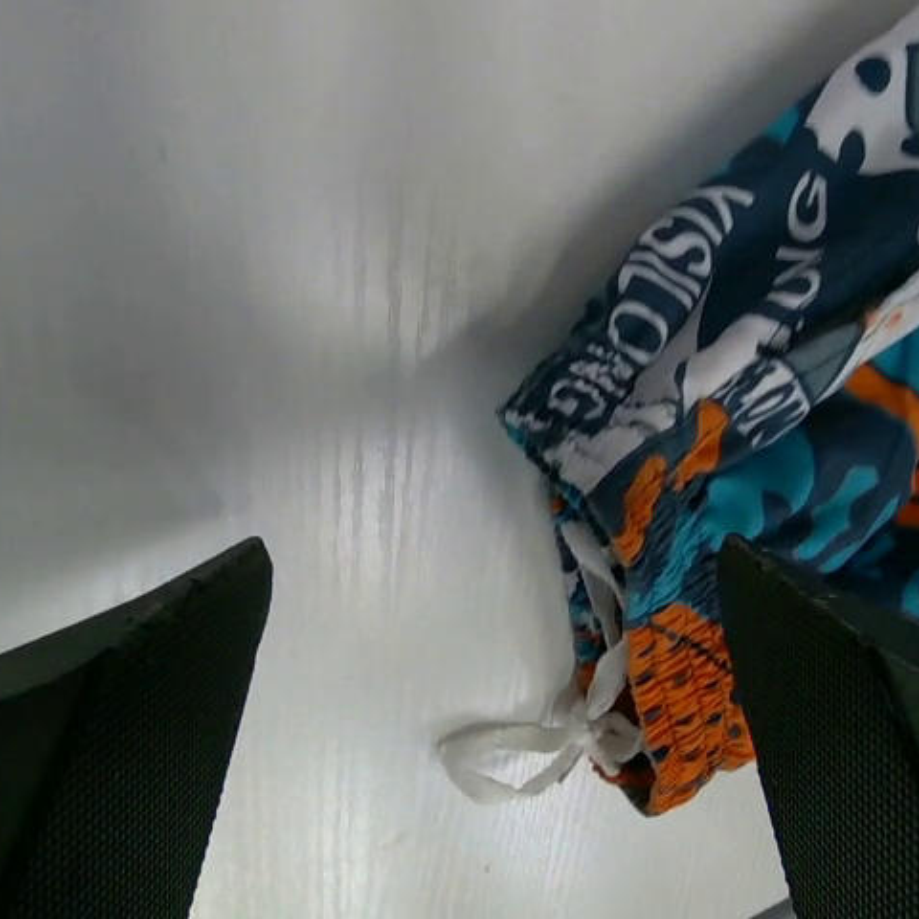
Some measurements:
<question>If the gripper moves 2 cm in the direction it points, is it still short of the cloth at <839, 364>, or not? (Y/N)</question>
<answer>Y</answer>
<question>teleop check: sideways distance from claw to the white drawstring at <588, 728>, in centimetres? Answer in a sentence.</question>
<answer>For the fingers to line up with the white drawstring at <588, 728>, the hand should shift 3.0 cm to the right.</answer>
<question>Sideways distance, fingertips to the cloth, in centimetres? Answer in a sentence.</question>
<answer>Relative to the jaws, the side-to-side position of the cloth is 8.3 cm to the right.</answer>
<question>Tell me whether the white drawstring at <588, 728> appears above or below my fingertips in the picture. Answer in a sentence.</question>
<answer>In the picture, the white drawstring at <588, 728> is below the fingertips.</answer>
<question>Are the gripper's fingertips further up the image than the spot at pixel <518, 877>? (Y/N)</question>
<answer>Y.</answer>
